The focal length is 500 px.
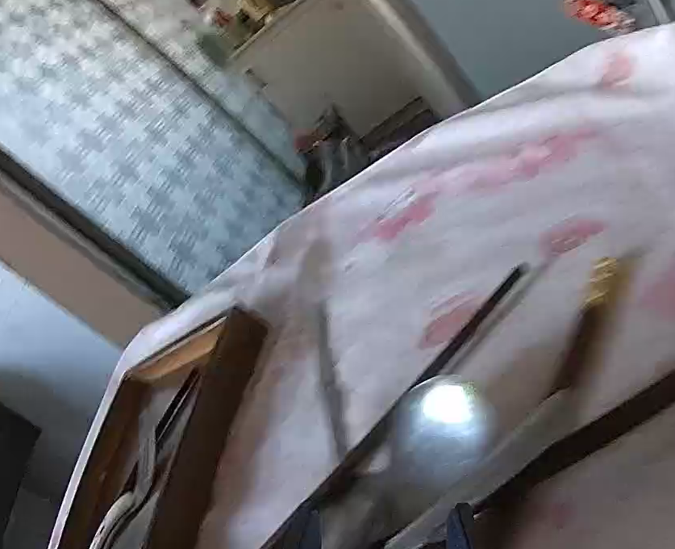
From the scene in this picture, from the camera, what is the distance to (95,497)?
13.26 inches

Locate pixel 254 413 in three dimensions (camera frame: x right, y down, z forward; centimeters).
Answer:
(-4.7, 7.6, 26.6)

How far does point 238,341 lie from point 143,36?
1.669 m

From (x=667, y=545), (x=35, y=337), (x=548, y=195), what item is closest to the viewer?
(x=667, y=545)

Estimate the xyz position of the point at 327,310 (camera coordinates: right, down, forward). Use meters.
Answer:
(-0.006, 0.021, 0.285)

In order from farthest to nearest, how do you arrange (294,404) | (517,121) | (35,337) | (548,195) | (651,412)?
(35,337) → (517,121) → (294,404) → (548,195) → (651,412)

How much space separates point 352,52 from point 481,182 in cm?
186.9

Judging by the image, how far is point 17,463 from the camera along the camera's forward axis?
2.858ft

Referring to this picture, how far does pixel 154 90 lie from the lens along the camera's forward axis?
4.637 feet

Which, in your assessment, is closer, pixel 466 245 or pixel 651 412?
pixel 651 412

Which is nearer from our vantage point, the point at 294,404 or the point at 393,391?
the point at 393,391

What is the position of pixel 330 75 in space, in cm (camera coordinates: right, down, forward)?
(-4.4, -84.4, 197.5)

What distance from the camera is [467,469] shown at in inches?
5.61

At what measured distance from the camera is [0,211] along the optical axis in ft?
2.363

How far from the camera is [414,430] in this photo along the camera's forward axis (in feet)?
0.555

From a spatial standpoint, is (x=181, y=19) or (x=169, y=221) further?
(x=181, y=19)

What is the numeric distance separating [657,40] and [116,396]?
46.7 centimetres

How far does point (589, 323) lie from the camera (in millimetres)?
157

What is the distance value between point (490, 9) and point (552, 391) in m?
0.706

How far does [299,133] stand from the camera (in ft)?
6.839

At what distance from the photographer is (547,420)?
13.8 centimetres

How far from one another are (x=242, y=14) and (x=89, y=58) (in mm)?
899

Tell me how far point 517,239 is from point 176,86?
5.208ft
